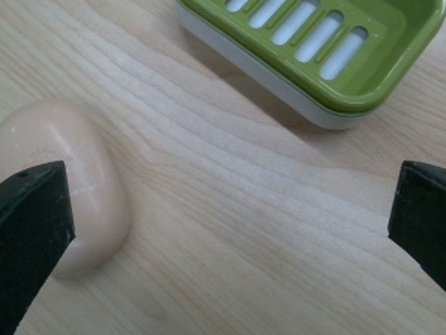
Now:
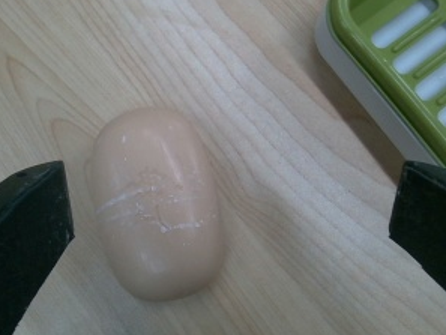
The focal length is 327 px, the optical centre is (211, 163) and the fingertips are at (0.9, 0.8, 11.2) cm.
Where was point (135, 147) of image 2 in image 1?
[25, 134]
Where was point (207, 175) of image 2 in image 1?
[96, 144]
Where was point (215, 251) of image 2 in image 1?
[118, 213]
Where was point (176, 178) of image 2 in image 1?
[65, 151]
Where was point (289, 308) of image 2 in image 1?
[206, 255]
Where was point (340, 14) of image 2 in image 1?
out of view
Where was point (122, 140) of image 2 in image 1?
[12, 131]
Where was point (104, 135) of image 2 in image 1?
out of view
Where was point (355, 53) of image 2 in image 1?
[211, 20]
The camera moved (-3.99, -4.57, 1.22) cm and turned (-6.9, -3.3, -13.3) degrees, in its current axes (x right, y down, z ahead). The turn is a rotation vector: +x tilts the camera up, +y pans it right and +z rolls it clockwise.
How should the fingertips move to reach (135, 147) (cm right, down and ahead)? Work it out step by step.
Same point in image 1: (25, 134)
Lens distortion: small
Without the rotation = (25, 134) rotated by (6.9, 3.3, 13.3) degrees = (61, 55)
Parallax in y = 55 − 147 = -92 px
Pixels from centre = 55 − 163 = -108 px
Depth = (focal length × move down − pixels from centre × move ahead) ÷ parallax = (327 × (-4.57) − (-108) × 1.22) ÷ (-92) = (-1494.39 − (-131.76)) ÷ (-92) = -1362.63 ÷ (-92) = 14.8 cm
Right of the camera = (x − centre x) × depth ÷ focal length = (135 − 211) × 14.8 ÷ 327 = -3.4 cm
Down from the camera = (y − centre y) × depth ÷ focal length = (147 − 163) × 14.8 ÷ 327 = -0.7 cm
From the fingertips = (right, down, depth) − fingertips = (-3.4, -0.7, 14.8) − (0.9, 0.8, 11.2) = (-4.3, -1.5, 3.6) cm
Would the fingertips close on that exact spot? no
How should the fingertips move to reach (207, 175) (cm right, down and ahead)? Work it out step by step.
Same point in image 1: (96, 144)
Lens distortion: small
Without the rotation = (96, 144) rotated by (6.9, 3.3, 13.3) degrees = (127, 81)
Parallax in y = 81 − 175 = -94 px
Pixels from centre = 81 − 163 = -82 px
Depth = (focal length × move down − pixels from centre × move ahead) ÷ parallax = (327 × (-4.57) − (-82) × 1.22) ÷ (-94) = (-1494.39 − (-100.04)) ÷ (-94) = -1394.35 ÷ (-94) = 14.8 cm
Right of the camera = (x − centre x) × depth ÷ focal length = (207 − 211) × 14.8 ÷ 327 = -0.2 cm
Down from the camera = (y − centre y) × depth ÷ focal length = (175 − 163) × 14.8 ÷ 327 = 0.5 cm
From the fingertips = (right, down, depth) − fingertips = (-0.2, 0.5, 14.8) − (0.9, 0.8, 11.2) = (-1.1, -0.3, 3.6) cm
Would the fingertips close on that exact spot? no
